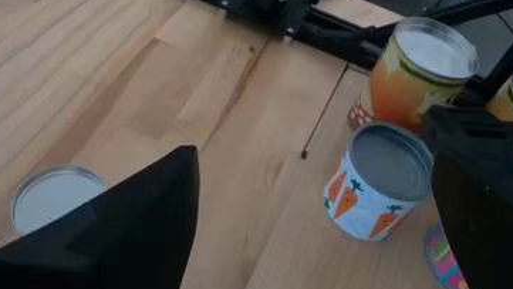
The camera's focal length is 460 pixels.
To get the orange can at (422, 69) out of the picture by the longest sideways route, do I slide it right or left?
Answer: Left
If the carrot-labelled can at (377, 181) were pushed a little toward the right edge of the frame, would it get farther from the centre?
Answer: Yes
Would a line sliding down from the top of the photo reach the orange can at (422, 69) before the carrot-labelled can at (377, 181)?
Answer: Yes
